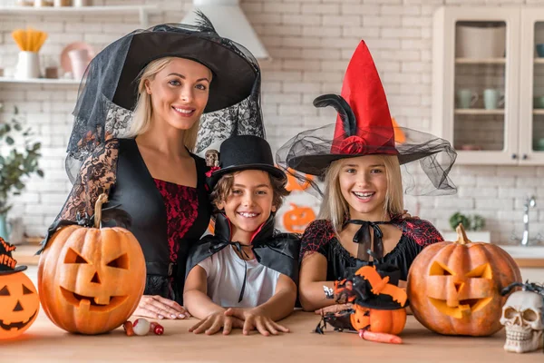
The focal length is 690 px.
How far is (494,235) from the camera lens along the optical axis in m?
4.74

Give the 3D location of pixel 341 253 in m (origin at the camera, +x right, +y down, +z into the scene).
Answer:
(0.21, 0.22, 2.06)

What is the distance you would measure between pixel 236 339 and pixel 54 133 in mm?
3596

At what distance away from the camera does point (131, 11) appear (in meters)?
4.54

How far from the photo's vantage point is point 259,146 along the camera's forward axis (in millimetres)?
2055

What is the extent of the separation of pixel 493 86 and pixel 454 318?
130 inches

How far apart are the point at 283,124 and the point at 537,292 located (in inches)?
136

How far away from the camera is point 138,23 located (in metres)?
4.72

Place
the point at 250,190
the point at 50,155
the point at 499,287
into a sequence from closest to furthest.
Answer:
the point at 499,287
the point at 250,190
the point at 50,155

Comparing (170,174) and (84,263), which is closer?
(84,263)

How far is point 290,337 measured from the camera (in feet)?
4.98

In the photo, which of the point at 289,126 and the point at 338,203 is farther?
the point at 289,126

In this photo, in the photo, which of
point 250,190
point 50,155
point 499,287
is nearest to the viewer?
point 499,287

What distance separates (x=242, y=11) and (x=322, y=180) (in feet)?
8.25

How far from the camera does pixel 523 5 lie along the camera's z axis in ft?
15.3

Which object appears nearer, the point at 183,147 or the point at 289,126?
the point at 183,147

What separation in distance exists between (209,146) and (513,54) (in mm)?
2679

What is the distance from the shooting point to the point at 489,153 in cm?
446

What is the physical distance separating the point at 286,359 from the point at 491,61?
3642 mm

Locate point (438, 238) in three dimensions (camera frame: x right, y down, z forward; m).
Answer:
(0.50, 0.17, 2.08)

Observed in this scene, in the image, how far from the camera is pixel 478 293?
1478 mm

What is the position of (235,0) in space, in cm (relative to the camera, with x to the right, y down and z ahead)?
(-24, -116, 442)

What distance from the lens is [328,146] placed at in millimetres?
2088
